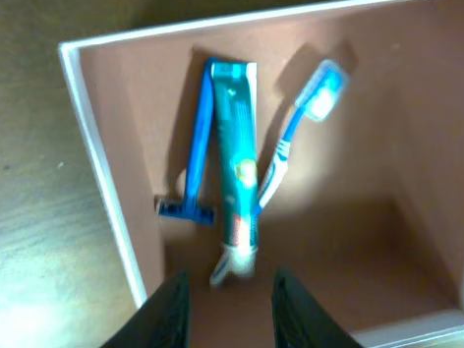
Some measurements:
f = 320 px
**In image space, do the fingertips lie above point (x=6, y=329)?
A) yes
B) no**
A

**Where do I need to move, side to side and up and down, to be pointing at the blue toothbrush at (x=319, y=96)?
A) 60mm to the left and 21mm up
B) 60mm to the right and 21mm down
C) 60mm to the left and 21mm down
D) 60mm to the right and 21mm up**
D

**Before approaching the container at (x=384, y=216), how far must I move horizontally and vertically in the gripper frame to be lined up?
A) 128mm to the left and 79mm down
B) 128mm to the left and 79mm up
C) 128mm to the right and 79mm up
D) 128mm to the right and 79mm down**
D

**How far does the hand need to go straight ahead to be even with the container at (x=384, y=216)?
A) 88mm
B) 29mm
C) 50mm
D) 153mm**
D

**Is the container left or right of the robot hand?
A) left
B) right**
B

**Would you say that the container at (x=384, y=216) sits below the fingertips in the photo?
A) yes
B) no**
B

